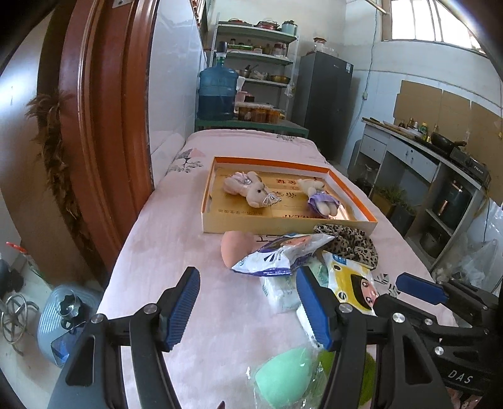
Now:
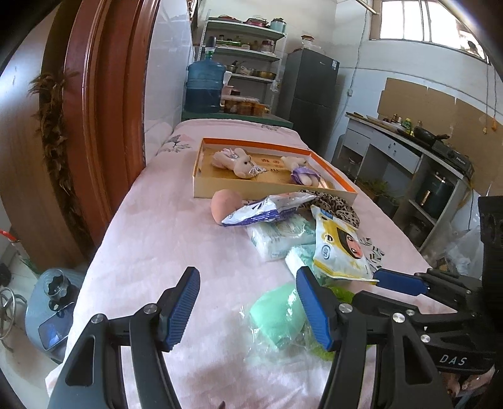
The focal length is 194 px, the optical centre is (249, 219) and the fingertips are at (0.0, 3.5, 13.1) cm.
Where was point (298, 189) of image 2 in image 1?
[315, 226]
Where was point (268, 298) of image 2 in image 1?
[276, 362]
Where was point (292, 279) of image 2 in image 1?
[303, 338]
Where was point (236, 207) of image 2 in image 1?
[247, 252]
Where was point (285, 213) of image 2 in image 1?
[300, 260]
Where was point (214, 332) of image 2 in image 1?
[220, 389]
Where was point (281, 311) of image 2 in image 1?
[287, 377]
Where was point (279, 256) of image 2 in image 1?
[291, 308]
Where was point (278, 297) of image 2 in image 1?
[286, 362]
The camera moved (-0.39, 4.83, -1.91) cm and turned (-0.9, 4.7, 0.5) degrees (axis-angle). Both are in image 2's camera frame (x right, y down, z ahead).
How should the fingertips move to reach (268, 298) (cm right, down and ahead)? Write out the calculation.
In image 1: (276, 362)
Lens distortion: too large to triangulate
Estimated depth: about 13.1 cm
Right of the camera: about 1.4 cm
Down from the camera: about 5.7 cm
From the fingertips = (right, down, depth) - fingertips = (1.4, 5.7, 13.1) - (0.0, 3.5, 13.1) = (1.4, 2.2, 0.0) cm
Is that point where the fingertips would close? no
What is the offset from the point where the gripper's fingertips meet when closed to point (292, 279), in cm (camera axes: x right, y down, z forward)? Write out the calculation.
In image 1: (303, 338)
Lens distortion: too large to triangulate
Estimated depth: about 18.8 cm
Right of the camera: about 4.4 cm
Down from the camera: about 6.1 cm
From the fingertips = (right, down, depth) - fingertips = (4.4, 6.1, 18.8) - (0.0, 3.5, 13.1) = (4.4, 2.6, 5.7) cm
Is that point where the fingertips would close? no
